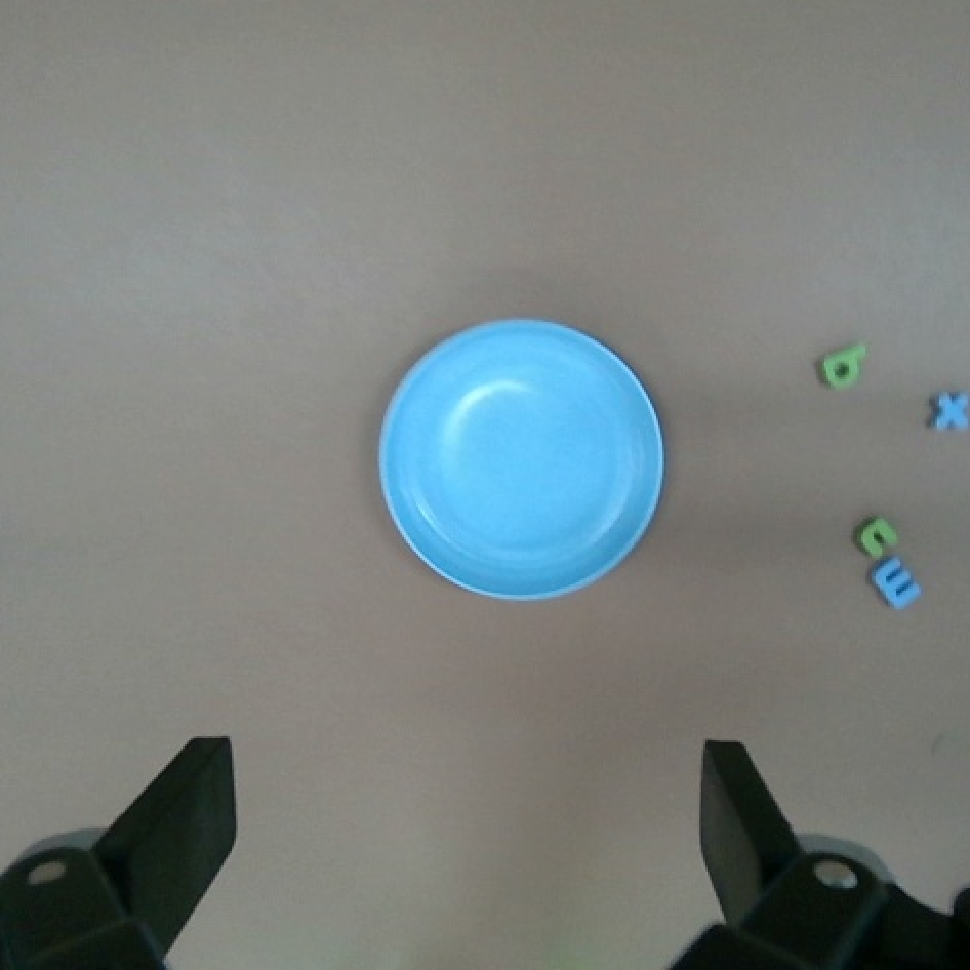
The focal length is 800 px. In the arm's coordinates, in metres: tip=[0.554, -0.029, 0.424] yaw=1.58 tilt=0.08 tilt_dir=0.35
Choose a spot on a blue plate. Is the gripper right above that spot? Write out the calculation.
Blue plate: at (521, 462)
Where the gripper would land: (488, 479)
Gap right in the image ≈ 0.024 m
Gap up in the image ≈ 0.012 m
Image right, in the arm's axes = (cos(yaw), sin(yaw)) = (cos(1.58), sin(1.58)) = (-0.009, 1.000)
Image up, in the arm's axes = (-sin(yaw), cos(yaw)) = (-1.000, -0.009)
Move = gap right × image right + gap up × image up = 0.024 × (-0.009, 1.000) + 0.012 × (-1.000, -0.009) = (-0.012, 0.024) m
New position = tip + move = (0.554, -0.029) + (-0.012, 0.024) = (0.542, -0.005) m
Distance to move = √((-0.012)² + 0.024²) = 0.027 m
Lined up (within 0.02 m)? 0.027 ≥ 0.02, so no
